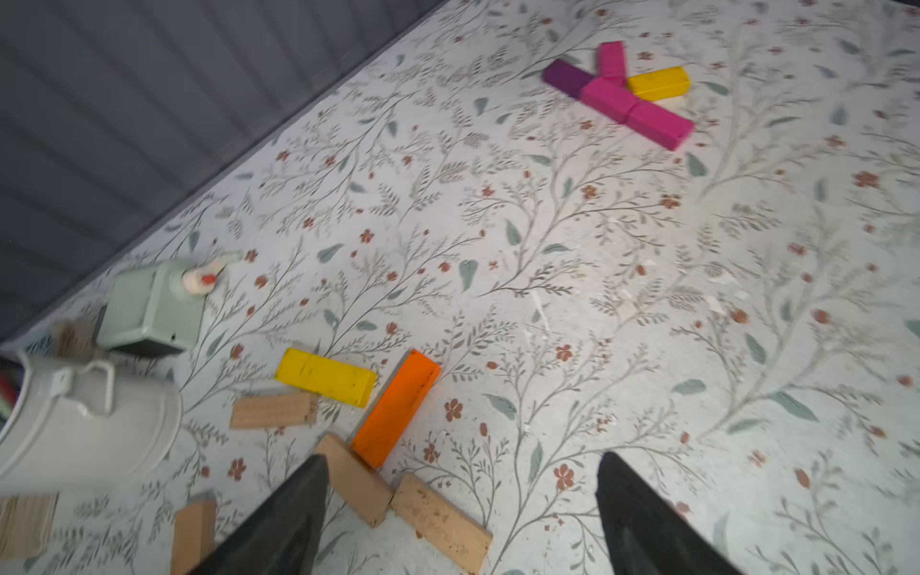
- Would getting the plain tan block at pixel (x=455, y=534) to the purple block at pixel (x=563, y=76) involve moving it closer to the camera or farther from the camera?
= farther
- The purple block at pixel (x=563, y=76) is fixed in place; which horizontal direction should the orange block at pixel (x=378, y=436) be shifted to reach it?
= right
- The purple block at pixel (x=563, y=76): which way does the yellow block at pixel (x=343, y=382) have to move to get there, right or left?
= right
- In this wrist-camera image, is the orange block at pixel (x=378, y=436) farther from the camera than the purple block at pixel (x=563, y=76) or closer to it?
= closer
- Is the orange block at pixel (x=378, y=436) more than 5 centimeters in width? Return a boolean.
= False
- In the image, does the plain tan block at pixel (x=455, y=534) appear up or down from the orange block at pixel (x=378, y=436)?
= down
